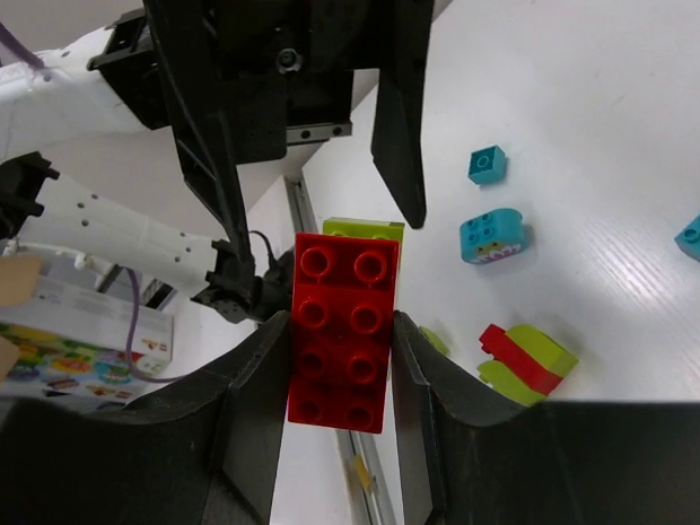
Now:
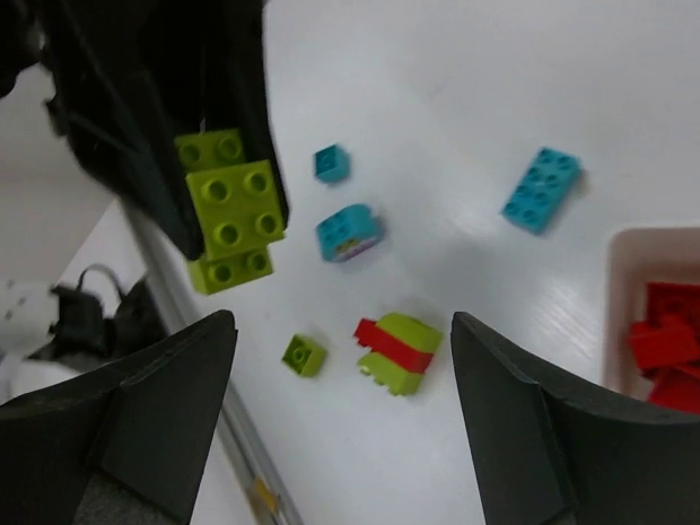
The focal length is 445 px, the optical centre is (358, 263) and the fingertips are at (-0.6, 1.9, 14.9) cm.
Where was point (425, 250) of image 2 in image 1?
[574, 267]
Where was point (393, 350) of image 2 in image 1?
[518, 363]
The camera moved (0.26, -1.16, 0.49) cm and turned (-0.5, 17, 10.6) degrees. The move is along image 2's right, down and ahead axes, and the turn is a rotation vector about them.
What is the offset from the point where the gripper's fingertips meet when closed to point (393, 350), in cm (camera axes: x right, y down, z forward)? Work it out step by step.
Match in image 1: (518, 363)
Lens distortion: small
Corrected for the turn = (518, 363) rotated by (0.5, -17, -10.6) degrees = (394, 335)
Shift in y = 335 - 350 = -15 px
Pixels from centre = 335 - 263 = 72 px
Depth = (focal length · move down - pixels from centre · move ahead) / shift = (445 · (-1.16) - 72 · 0.49) / (-15) = (-516.2 - 35.28) / (-15) = -551.48 / (-15) = 36.8 cm
Right of the camera = (x - centre x) · depth / focal length = (393 - 358) · 36.8 / 445 = 2.9 cm
Down from the camera = (y - centre y) · depth / focal length = (350 - 263) · 36.8 / 445 = 7.2 cm
Offset = (right, down, depth) - fingertips = (2.9, 7.2, 36.8) - (-0.6, 1.9, 14.9) = (3.5, 5.3, 21.9) cm
Between the fingers? no
